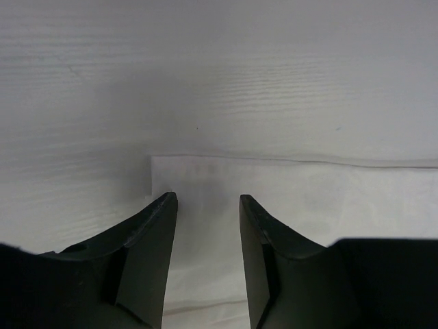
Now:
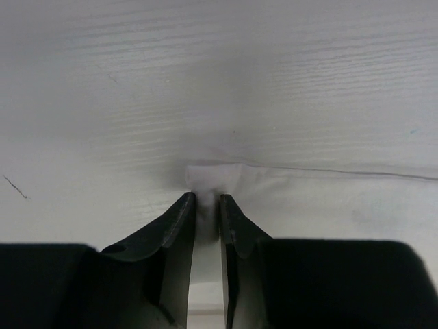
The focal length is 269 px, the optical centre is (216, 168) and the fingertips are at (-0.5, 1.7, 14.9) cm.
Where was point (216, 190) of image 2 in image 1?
[181, 181]
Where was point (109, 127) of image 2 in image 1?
[68, 123]
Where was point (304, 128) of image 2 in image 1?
[258, 124]
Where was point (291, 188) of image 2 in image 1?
[252, 176]
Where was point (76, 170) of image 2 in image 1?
[27, 170]
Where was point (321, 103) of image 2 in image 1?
[271, 104]
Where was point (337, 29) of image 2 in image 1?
[281, 42]
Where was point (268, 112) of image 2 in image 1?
[227, 110]
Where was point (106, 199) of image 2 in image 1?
[62, 201]
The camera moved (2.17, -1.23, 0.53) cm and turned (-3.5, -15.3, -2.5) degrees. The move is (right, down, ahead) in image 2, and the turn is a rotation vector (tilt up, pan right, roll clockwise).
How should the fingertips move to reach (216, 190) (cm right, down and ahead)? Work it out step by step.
Same point in image 1: (181, 181)
Lens distortion: small
With the camera's turn undone = (181, 181) rotated by (3.5, 15.3, 2.5) degrees = (253, 165)
Disparity in x = 253 − 216 = 37 px
Pixels from centre = 253 − 216 = 37 px
Depth = (focal length × move right − pixels from centre × move ahead) ÷ disparity = (269 × 2.17 − 37 × 0.53) ÷ 37 = (583.73 − 19.61) ÷ 37 = 564.12 ÷ 37 = 15.2 cm
Right of the camera = (x − centre x) × depth ÷ focal length = (216 − 216) × 15.2 ÷ 269 = 0.0 cm
Down from the camera = (y − centre y) × depth ÷ focal length = (190 − 168) × 15.2 ÷ 269 = 1.2 cm
Offset = (right, down, depth) − fingertips = (0.0, 1.2, 15.2) − (-0.5, 1.7, 14.9) = (0.5, -0.5, 0.3) cm
Between the fingers? maybe
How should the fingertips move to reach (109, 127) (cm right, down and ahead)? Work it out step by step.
Same point in image 1: (68, 123)
Lens distortion: small
With the camera's turn undone = (68, 123) rotated by (3.5, 15.3, 2.5) degrees = (152, 107)
Disparity in x = 152 − 109 = 43 px
Pixels from centre = 152 − 216 = -64 px
Depth = (focal length × move right − pixels from centre × move ahead) ÷ disparity = (269 × 2.17 − (-64) × 0.53) ÷ 43 = (583.73 − (-33.92)) ÷ 43 = 617.65 ÷ 43 = 14.4 cm
Right of the camera = (x − centre x) × depth ÷ focal length = (109 − 216) × 14.4 ÷ 269 = -5.7 cm
Down from the camera = (y − centre y) × depth ÷ focal length = (127 − 168) × 14.4 ÷ 269 = -2.2 cm
Offset = (right, down, depth) − fingertips = (-5.7, -2.2, 14.4) − (-0.5, 1.7, 14.9) = (-5.2, -3.9, -0.5) cm
Between the fingers? no
